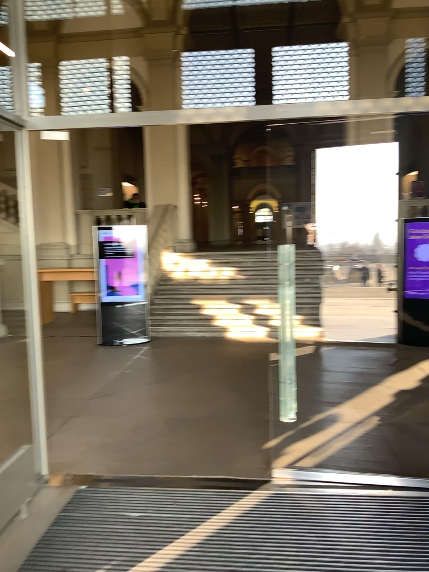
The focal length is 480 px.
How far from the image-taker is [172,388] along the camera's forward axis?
4980mm

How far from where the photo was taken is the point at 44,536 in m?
2.54

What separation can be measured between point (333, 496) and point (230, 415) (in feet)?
4.80

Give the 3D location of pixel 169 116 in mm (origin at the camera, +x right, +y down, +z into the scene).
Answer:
(-275, -1029, 2990)

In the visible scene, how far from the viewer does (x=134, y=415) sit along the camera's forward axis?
4.22 metres

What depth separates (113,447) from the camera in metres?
3.60

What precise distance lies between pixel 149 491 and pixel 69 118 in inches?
93.5

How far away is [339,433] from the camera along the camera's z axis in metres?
3.74

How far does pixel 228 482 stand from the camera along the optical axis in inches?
120

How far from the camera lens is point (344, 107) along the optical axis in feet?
8.98

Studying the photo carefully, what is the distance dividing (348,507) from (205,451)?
1122mm

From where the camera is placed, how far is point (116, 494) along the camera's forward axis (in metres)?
2.94

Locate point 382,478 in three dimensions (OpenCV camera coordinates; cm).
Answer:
(107, 126, 302)

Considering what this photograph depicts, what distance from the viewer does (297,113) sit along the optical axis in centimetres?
273

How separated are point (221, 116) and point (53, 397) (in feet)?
10.5

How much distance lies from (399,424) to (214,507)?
6.17 feet

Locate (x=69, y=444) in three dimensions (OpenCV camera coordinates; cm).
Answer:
(-110, 126, 363)
